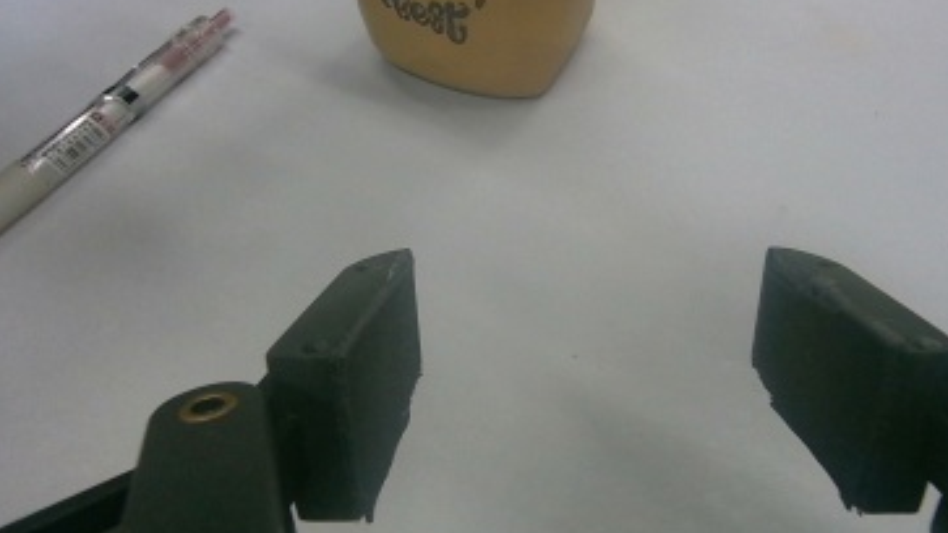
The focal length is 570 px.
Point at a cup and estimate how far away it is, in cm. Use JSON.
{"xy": [481, 35], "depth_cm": 17.9}
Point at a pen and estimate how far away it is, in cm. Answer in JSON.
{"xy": [30, 178], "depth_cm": 17.9}
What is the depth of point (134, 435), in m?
0.143
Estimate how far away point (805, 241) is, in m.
0.172
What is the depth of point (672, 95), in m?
0.207
